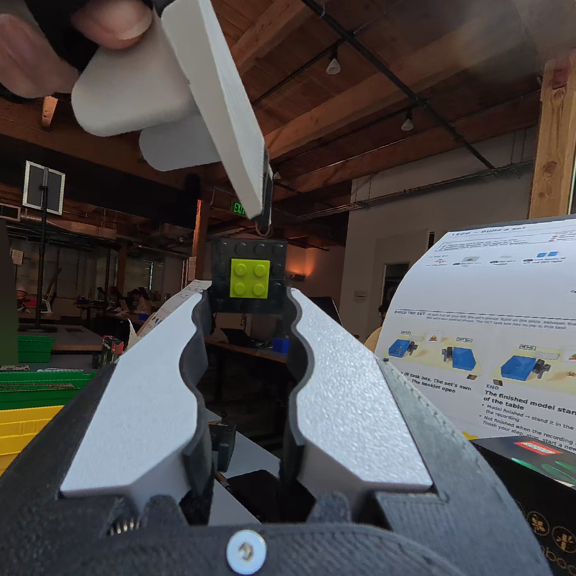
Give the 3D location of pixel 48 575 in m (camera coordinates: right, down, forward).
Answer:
(-0.035, 0.041, 0.040)

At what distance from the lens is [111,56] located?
11.7 centimetres

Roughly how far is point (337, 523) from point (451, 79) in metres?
4.32

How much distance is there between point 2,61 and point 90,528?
18.1 centimetres

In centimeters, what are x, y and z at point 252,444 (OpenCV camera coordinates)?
(-9.9, 40.4, 80.2)

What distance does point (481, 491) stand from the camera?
0.206 feet

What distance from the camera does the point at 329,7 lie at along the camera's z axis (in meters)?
2.87

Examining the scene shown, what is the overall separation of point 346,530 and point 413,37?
3.84m

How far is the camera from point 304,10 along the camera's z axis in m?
2.57

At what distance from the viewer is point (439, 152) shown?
4.49 m

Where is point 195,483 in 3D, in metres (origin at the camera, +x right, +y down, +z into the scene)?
(-0.022, 0.045, 0.069)

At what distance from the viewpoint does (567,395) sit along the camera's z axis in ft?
1.07

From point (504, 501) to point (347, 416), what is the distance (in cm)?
3.1

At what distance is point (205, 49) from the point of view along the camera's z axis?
0.346 ft

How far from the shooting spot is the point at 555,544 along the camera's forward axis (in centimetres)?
19.1

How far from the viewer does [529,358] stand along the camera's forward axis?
1.183 feet
